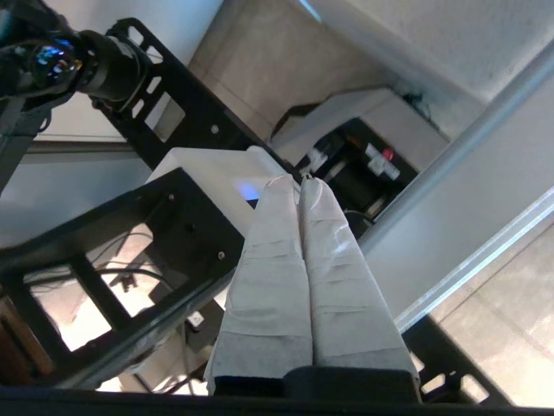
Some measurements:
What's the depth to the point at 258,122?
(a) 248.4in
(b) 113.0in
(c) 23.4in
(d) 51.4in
d
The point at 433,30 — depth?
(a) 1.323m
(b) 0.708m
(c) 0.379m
c
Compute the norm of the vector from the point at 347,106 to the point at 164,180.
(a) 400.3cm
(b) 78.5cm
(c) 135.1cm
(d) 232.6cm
b
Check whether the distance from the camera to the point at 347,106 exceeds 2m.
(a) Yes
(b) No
b
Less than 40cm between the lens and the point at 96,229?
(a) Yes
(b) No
a
